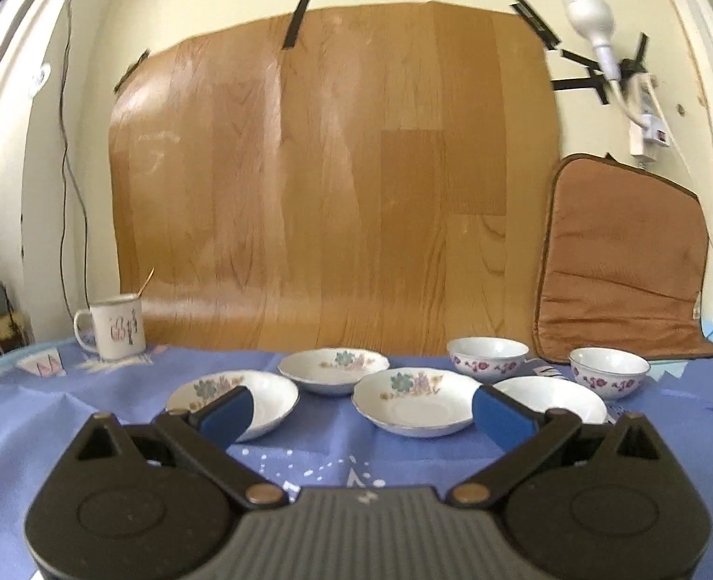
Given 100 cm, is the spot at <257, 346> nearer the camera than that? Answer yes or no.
Yes
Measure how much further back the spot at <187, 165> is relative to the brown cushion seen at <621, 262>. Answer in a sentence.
From the viewpoint, the spot at <187, 165> is farther than the brown cushion seen at <621, 262> by approximately 8.1 cm.
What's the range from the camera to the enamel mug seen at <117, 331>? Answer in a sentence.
The distance between the lens and the enamel mug seen at <117, 331> is 40.6 cm.
